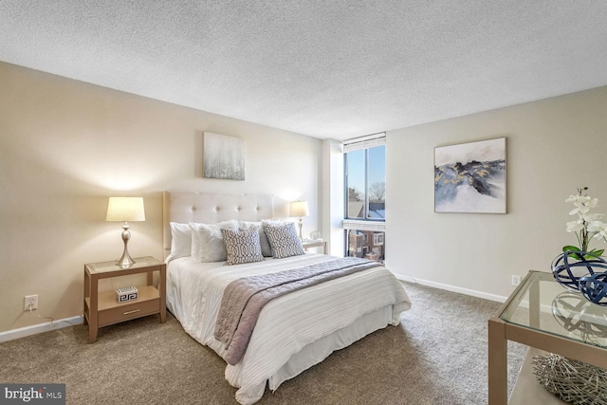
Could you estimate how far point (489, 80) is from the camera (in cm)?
258

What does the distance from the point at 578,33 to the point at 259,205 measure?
3550 millimetres

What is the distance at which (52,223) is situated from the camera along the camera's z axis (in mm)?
2520

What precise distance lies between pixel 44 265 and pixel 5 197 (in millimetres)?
670

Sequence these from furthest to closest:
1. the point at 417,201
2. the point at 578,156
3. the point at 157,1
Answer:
the point at 417,201 → the point at 578,156 → the point at 157,1

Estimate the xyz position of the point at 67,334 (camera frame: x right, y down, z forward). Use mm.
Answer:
(-2152, 1204, 2436)

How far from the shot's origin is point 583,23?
1767 mm

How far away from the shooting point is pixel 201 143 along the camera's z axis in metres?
3.50

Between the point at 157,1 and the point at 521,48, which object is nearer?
the point at 157,1

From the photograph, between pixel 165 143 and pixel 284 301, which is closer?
pixel 284 301

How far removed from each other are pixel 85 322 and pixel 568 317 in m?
3.75

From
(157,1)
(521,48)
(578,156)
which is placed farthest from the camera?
(578,156)

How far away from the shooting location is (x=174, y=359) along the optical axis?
2074 millimetres

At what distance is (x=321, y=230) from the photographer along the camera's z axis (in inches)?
199

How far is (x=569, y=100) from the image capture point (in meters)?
2.89

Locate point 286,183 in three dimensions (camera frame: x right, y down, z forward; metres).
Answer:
(-0.28, -0.32, 4.48)

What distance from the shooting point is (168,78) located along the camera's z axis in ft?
8.50

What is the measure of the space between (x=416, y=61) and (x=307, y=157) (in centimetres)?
276

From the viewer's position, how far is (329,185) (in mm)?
4938

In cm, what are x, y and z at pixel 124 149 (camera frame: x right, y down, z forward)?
(-195, -58, 291)

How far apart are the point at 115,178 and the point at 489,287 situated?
464 cm

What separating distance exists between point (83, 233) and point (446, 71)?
12.5 feet

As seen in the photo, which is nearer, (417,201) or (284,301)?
(284,301)
